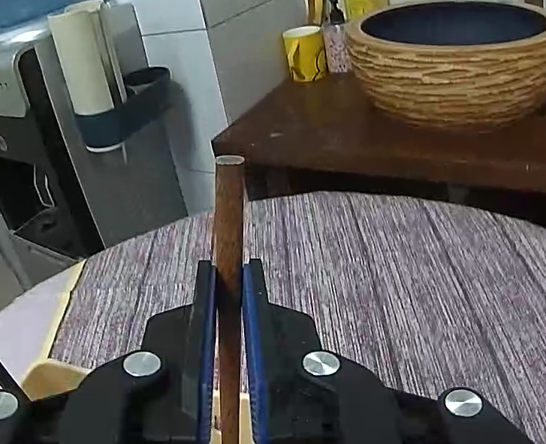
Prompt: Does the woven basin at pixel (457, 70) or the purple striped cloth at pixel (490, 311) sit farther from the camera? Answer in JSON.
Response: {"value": "woven basin"}

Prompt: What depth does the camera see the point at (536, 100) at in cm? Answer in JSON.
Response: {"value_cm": 59.0}

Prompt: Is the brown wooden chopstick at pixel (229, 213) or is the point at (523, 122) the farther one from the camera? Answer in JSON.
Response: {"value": "point at (523, 122)"}

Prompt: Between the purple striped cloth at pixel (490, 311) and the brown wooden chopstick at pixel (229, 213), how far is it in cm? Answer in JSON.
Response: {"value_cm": 35.3}

